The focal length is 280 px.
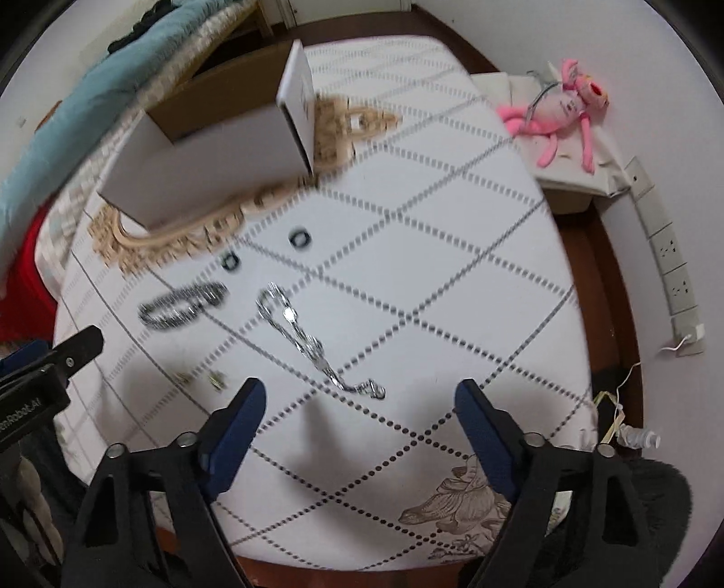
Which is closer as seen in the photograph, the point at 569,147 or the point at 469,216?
the point at 469,216

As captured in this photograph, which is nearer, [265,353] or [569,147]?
[265,353]

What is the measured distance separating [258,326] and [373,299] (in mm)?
73

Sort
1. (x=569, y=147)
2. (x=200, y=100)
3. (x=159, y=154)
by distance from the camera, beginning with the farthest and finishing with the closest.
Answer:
1. (x=569, y=147)
2. (x=200, y=100)
3. (x=159, y=154)

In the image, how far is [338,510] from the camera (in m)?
0.131

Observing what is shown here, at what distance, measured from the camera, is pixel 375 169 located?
0.185 m

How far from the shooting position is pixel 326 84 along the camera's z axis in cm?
22.7

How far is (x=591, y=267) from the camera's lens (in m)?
0.564

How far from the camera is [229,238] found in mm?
186

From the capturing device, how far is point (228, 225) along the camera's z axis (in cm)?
18.9

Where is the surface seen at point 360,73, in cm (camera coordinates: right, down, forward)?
(0.1, -25.8, 22.7)

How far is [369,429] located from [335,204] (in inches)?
5.68

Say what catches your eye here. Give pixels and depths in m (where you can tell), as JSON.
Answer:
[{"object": "thin silver chain", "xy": [307, 339]}, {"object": "white cardboard box", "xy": [203, 158], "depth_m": 0.149}, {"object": "ornate cream tray", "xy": [180, 235], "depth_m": 0.195}, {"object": "thick silver bracelet", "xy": [183, 305]}, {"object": "pink plush toy", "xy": [561, 113], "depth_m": 0.406}]

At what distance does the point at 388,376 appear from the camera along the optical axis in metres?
0.149

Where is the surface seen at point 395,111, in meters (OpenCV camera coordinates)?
(0.031, -0.174, 0.201)

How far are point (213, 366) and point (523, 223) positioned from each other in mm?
228

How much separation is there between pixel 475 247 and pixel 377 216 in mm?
65

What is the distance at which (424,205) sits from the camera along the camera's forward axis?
173 mm
